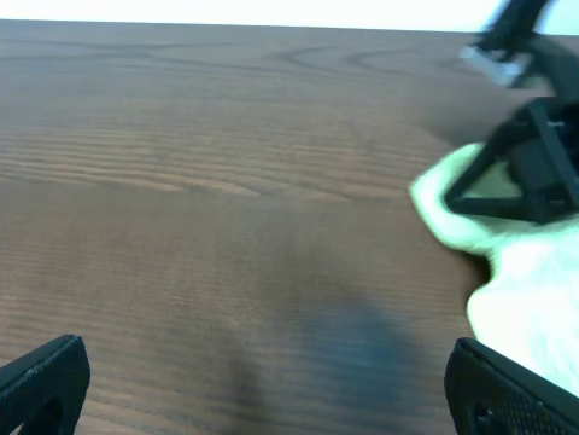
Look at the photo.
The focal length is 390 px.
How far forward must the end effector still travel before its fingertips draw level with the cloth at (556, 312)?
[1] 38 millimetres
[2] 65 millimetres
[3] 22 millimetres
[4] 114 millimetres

[4]

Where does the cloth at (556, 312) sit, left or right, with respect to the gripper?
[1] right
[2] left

[1]

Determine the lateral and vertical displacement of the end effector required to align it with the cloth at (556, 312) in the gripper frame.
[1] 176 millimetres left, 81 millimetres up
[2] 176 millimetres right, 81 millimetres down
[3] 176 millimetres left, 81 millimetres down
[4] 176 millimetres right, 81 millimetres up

[2]

